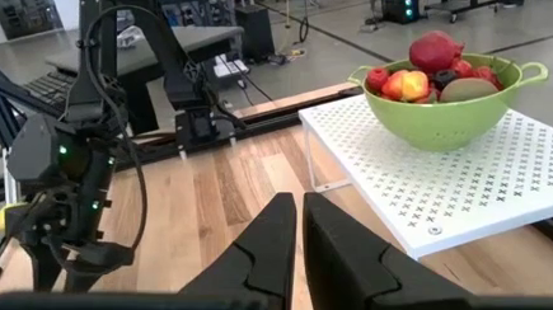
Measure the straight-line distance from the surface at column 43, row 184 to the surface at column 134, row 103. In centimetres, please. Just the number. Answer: 66.1
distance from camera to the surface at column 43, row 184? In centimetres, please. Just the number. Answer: 44.8
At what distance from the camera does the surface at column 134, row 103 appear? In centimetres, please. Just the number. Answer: 107.6
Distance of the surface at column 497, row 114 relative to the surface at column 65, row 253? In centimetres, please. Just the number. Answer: 48.7
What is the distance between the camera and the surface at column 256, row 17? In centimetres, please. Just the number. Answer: 382.6
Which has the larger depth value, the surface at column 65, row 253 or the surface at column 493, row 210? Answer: surface at column 65, row 253
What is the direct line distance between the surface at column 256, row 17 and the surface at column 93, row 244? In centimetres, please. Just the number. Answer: 363.3
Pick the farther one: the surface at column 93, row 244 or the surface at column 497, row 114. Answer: surface at column 93, row 244
